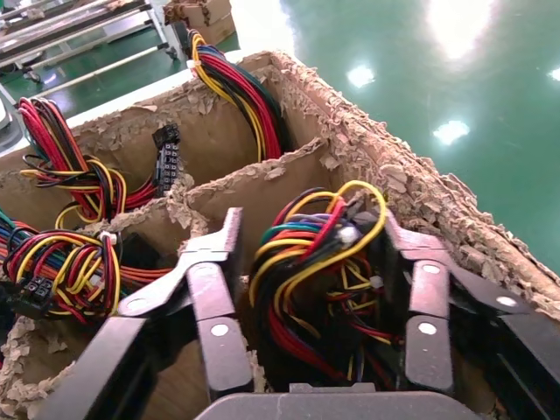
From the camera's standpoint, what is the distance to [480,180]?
1410 mm

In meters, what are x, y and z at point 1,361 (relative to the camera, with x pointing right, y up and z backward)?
(-0.129, -0.070, -0.174)

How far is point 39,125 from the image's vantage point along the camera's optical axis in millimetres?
223

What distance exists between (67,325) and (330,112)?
17.8 cm

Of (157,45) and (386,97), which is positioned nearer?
(386,97)

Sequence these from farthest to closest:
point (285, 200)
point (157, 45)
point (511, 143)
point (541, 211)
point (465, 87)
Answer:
point (157, 45), point (465, 87), point (511, 143), point (541, 211), point (285, 200)

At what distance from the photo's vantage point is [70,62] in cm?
303.8

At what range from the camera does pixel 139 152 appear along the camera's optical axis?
27.1cm

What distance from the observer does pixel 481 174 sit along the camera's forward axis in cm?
142.6

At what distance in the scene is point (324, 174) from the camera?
223 millimetres

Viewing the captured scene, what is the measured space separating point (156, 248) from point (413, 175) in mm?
148

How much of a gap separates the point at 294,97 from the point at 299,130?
0.022m

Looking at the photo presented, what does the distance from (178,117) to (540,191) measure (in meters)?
1.443

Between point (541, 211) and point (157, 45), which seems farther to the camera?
point (157, 45)

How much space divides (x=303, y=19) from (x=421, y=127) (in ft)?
4.810

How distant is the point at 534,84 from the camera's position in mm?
1707

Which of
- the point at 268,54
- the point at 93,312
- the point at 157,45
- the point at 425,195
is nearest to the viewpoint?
the point at 425,195

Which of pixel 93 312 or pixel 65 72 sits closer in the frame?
pixel 93 312

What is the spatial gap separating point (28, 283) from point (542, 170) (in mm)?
1629

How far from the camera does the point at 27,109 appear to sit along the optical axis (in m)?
0.221

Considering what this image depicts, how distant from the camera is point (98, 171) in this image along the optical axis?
0.242 meters

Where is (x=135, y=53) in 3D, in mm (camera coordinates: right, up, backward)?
(-1094, 1181, -2886)

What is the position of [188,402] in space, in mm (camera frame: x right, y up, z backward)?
(-43, -90, -177)
